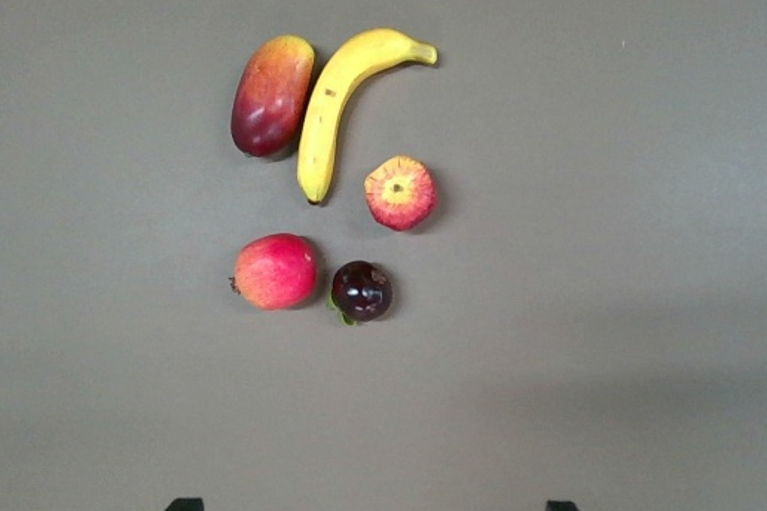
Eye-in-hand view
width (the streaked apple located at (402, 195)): 66 millimeters.
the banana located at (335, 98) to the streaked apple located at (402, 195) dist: 118 millimeters.
